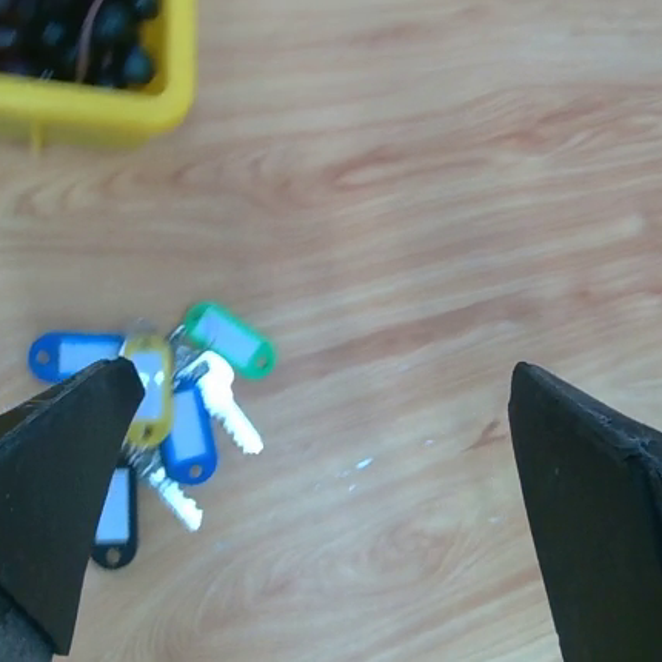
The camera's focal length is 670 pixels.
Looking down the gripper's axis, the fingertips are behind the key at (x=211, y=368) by 9.0 cm.
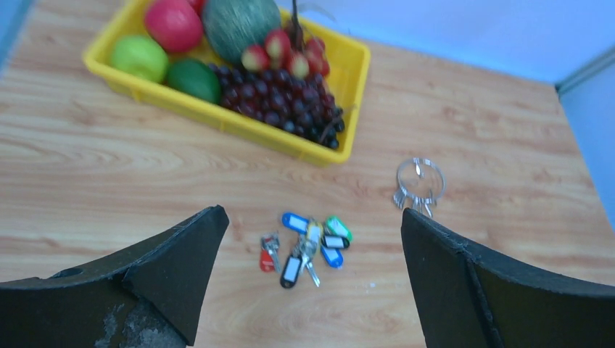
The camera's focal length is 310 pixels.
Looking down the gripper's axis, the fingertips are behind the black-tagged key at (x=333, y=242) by 12.8 cm.
